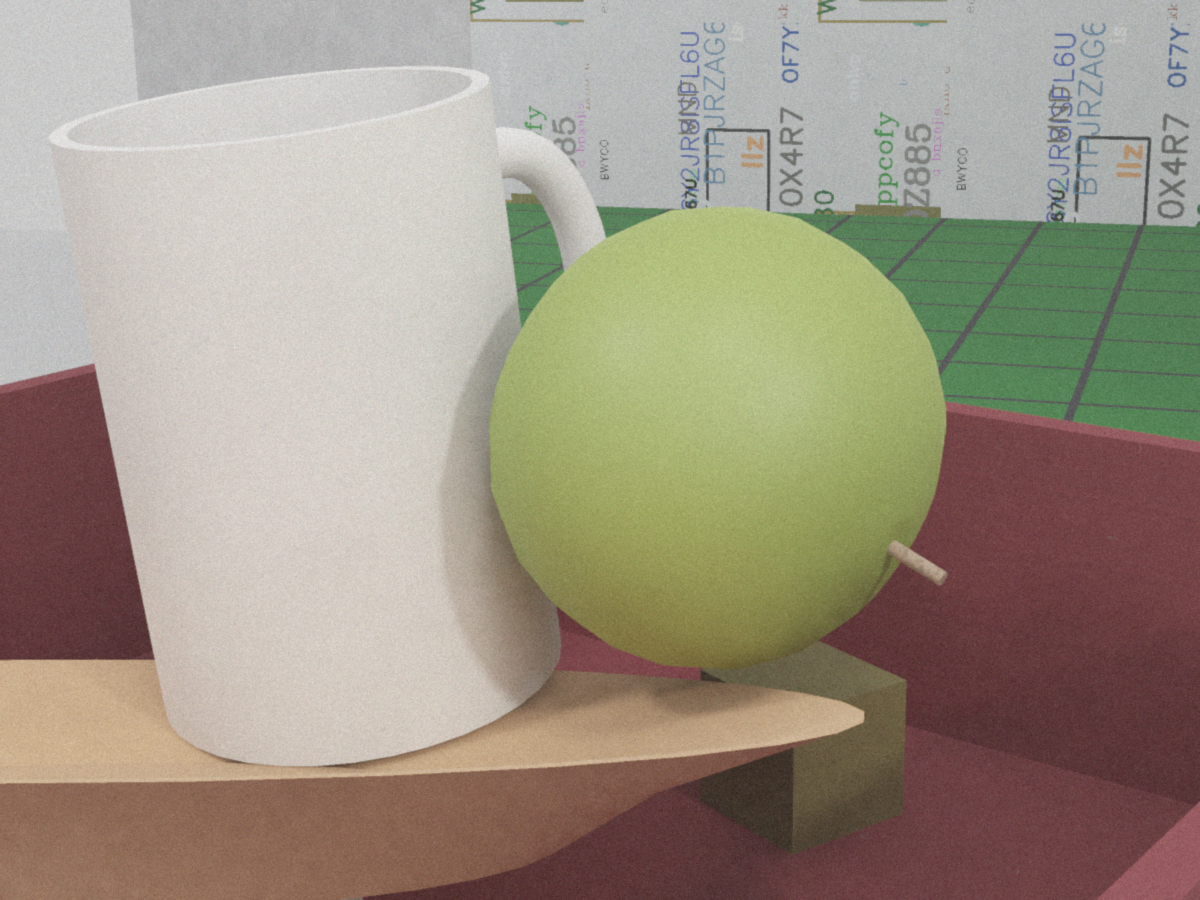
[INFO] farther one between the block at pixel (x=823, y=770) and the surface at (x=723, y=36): The surface at (x=723, y=36)
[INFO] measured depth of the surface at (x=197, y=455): 322 millimetres
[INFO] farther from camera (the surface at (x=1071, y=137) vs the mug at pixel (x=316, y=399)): The surface at (x=1071, y=137)
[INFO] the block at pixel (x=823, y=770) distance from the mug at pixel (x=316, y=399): 122 millimetres
